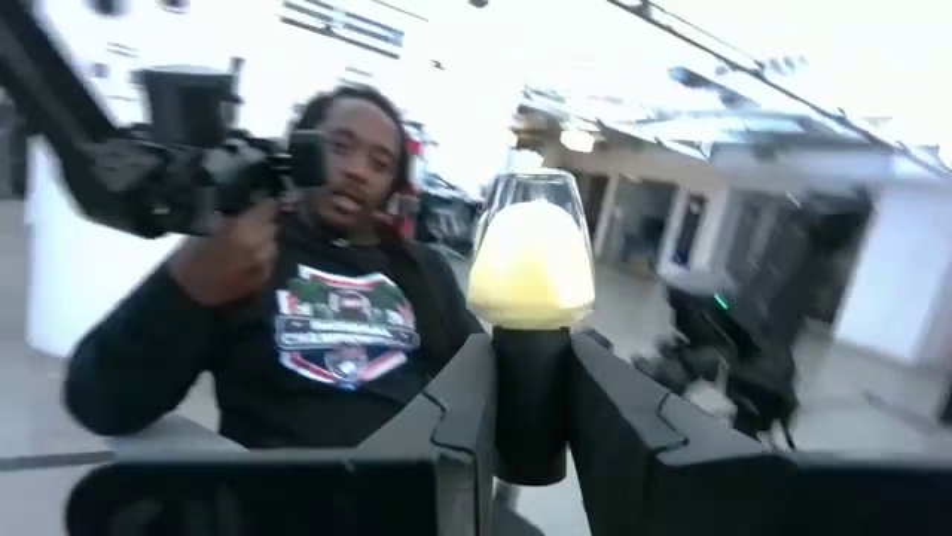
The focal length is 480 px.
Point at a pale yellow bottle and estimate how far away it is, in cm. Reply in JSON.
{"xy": [530, 292], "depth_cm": 9.2}
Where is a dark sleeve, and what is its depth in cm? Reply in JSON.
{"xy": [143, 355], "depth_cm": 47.0}
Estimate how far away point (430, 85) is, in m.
3.756
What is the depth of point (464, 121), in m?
4.017
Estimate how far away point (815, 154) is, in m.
4.141
